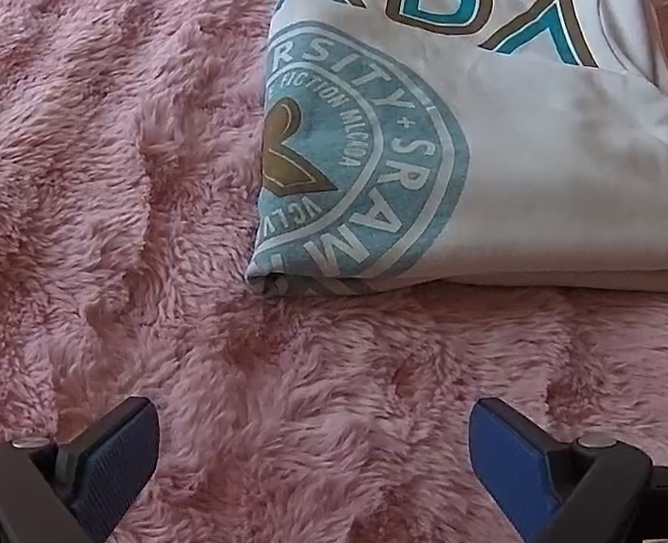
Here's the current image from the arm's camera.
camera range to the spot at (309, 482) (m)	0.260
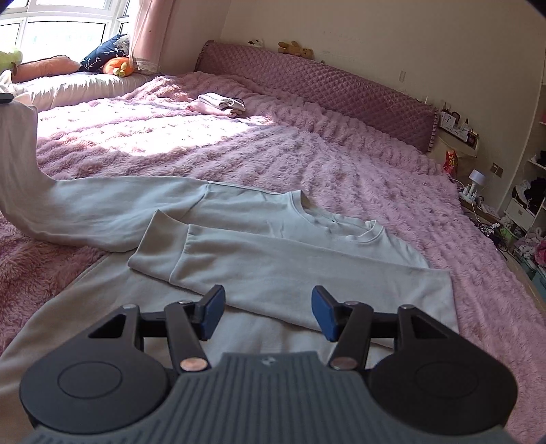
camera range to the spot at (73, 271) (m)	0.214
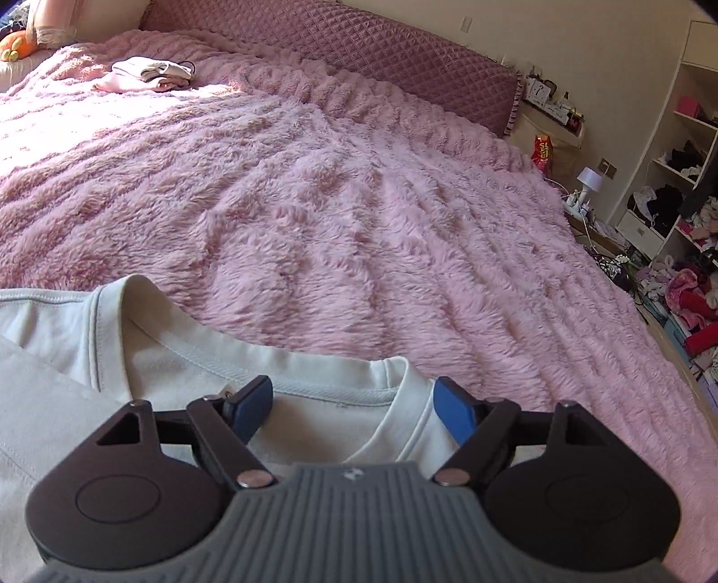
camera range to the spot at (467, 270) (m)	0.319
